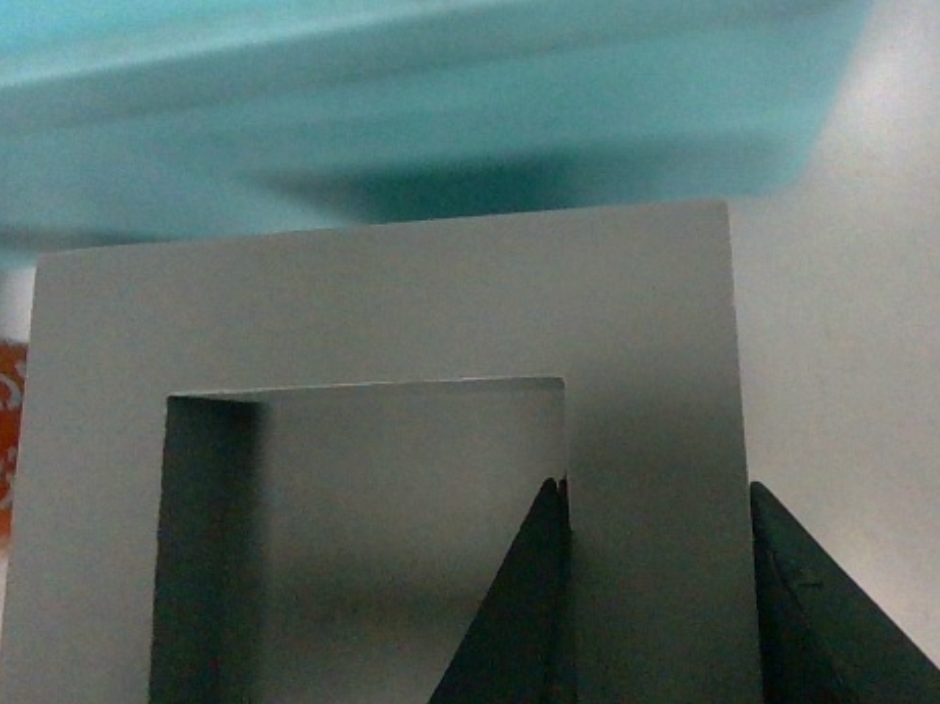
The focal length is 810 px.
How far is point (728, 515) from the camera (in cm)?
8.7
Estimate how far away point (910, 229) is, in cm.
16.9
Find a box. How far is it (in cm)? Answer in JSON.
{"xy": [292, 437], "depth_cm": 11.0}
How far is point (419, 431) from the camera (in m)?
0.107
